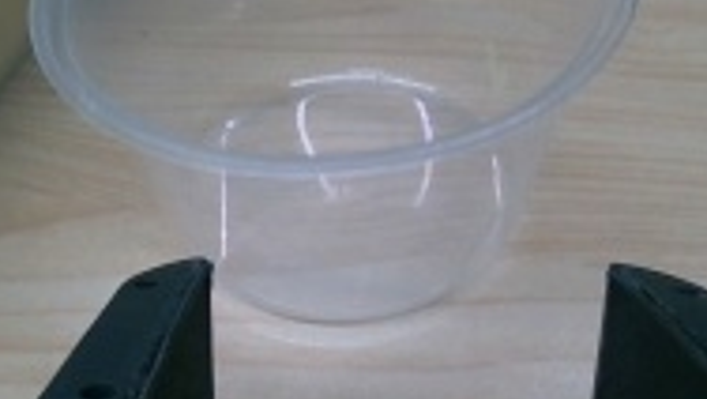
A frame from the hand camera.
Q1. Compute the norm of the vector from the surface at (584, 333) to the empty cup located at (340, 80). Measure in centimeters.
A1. That's roughly 10.6 centimeters.

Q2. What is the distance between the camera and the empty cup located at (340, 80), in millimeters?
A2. Approximately 245 millimeters.

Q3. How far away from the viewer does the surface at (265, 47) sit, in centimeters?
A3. It's about 25.8 centimeters away.

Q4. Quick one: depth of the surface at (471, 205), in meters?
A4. It's 0.210 meters away.

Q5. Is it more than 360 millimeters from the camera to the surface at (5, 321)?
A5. No.

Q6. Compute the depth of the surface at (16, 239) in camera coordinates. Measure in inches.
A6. The depth is 8.3 inches.

